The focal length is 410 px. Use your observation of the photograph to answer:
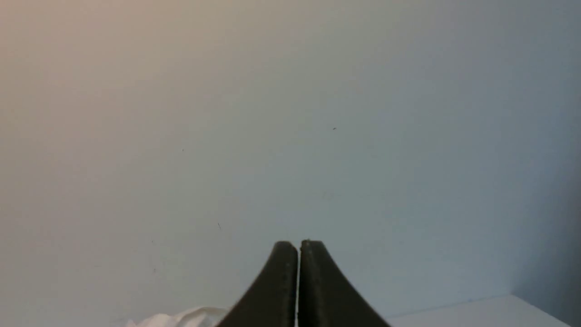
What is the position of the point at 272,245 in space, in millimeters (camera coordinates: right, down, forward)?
(-39, 152, 807)

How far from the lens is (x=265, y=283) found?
0.09 m

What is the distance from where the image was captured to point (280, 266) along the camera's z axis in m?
0.10

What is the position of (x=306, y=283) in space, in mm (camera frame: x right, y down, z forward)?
(3, 27, 97)

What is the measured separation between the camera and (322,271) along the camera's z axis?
9.6 cm

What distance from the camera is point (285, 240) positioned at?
0.81 metres

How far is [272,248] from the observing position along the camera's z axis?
2.651 feet

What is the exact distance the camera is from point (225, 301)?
2.684 feet

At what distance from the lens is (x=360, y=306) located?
0.269 feet

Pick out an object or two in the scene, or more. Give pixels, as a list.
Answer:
- bag [190,317]

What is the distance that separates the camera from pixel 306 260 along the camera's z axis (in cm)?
10.5
